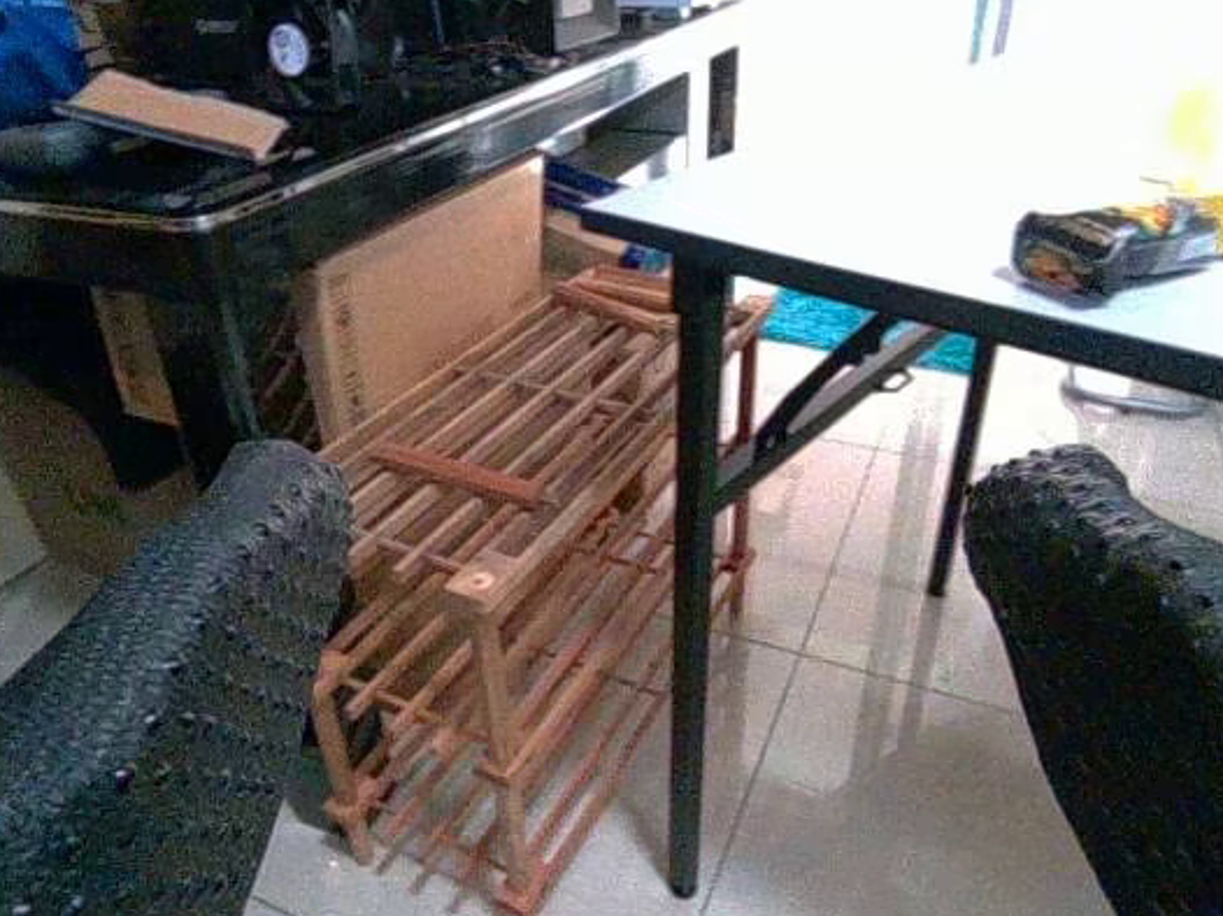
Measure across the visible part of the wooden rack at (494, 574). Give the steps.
Actual size ≈ 57.1 cm
Edge pixels: (481, 884), (506, 327)
Size in the image = √((506 - 481)² + (884 - 327)²) = 558 px
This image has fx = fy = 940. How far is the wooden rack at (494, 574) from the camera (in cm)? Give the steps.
Distance from the camera = focal length × actual size / size in the image = 940 × 57.1 / 558 = 96.2 cm
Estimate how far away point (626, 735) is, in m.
1.08
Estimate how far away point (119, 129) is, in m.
0.74
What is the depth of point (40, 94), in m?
0.90
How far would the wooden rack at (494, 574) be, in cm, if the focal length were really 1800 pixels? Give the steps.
Distance from the camera = focal length × actual size / size in the image = 1800 × 57.1 / 558 = 184.2 cm
